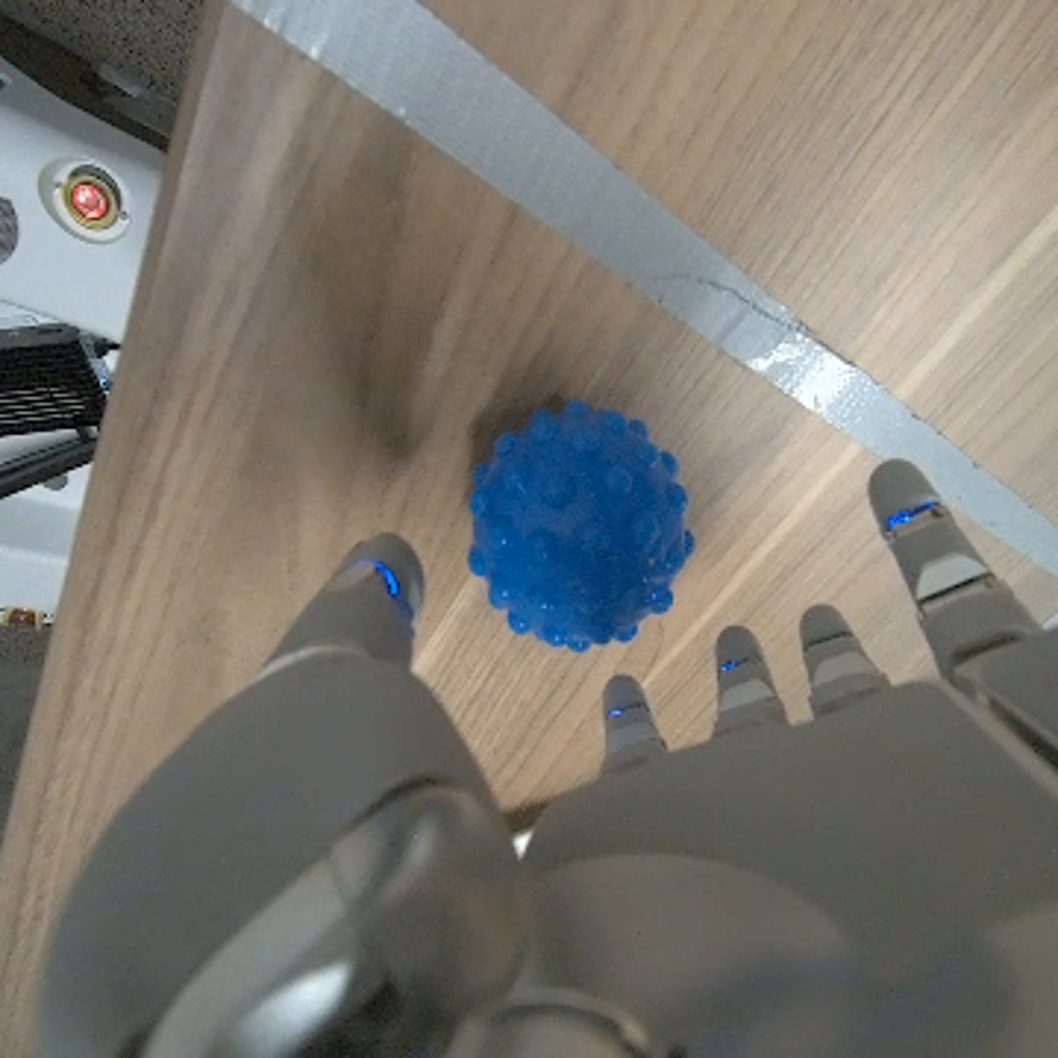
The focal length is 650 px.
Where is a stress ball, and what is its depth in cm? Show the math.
Position in the image: (583, 527)
Opposite edges: (475, 486), (680, 566)
Size in pixels = √((680 − 475)² + (566 − 486)²) = 220 px
Actual size ≈ 5.6 cm
Depth = focal length × actual size ÷ size in pixels = 650 × 5.6 ÷ 220 = 16.5 cm
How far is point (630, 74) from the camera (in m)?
0.14
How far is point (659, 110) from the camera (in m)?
0.15
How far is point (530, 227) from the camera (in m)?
0.16
